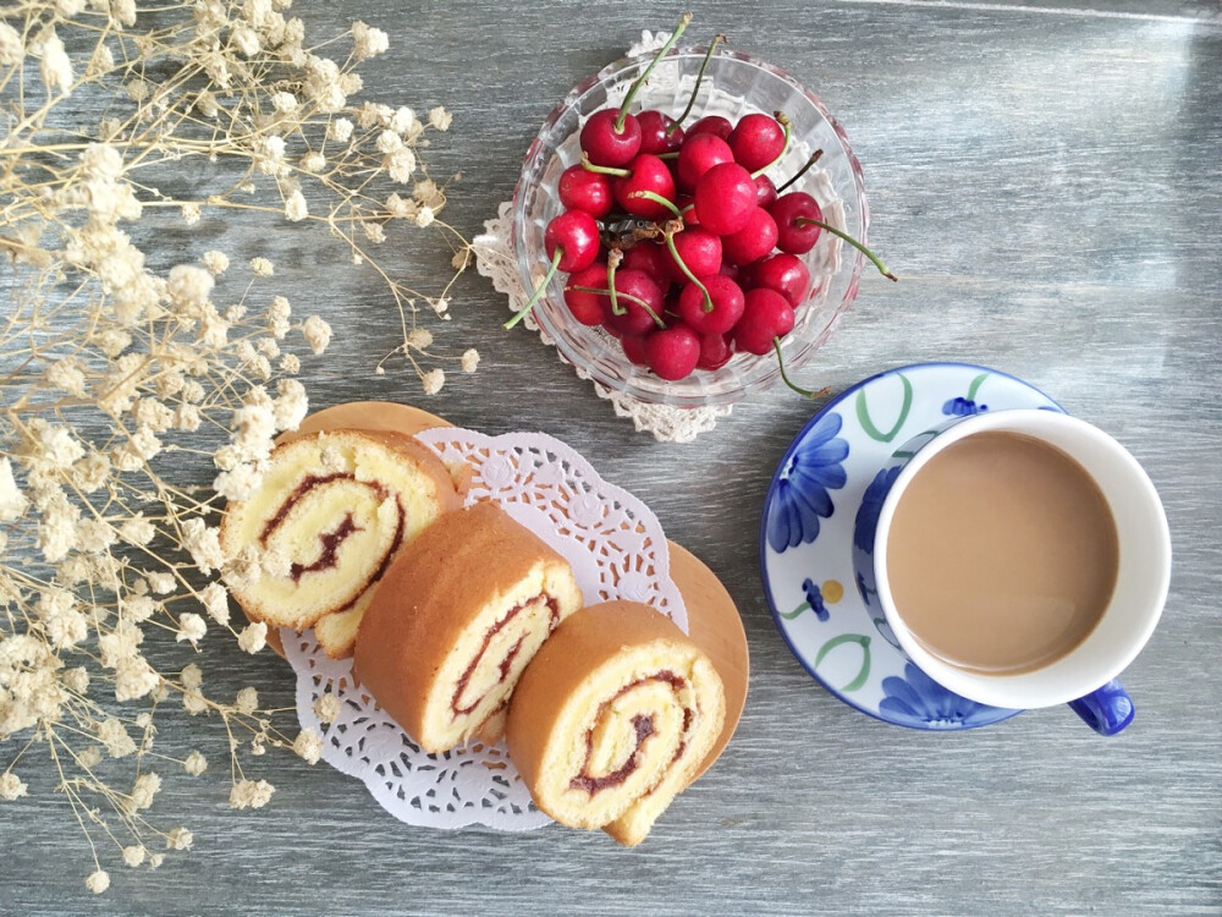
what depth is the blue floral saucer at
Measure in centimeters.

Approximately 58 centimeters.

From the camera, how far is the white coffee mug? Measure in centimeters.

53 centimeters.

From where the camera is, is the pile of cherry the more distant one compared to the spot at pixel (837, 779)? Yes or no?

No

Depth reading at the white lace doily at (599, 570)? Measure in centimeters.

57 centimeters, roughly.

how far the blue floral saucer at (845, 510) from the glass bowl at (731, 102)
Measure in centimeters.

Approximately 17 centimeters.

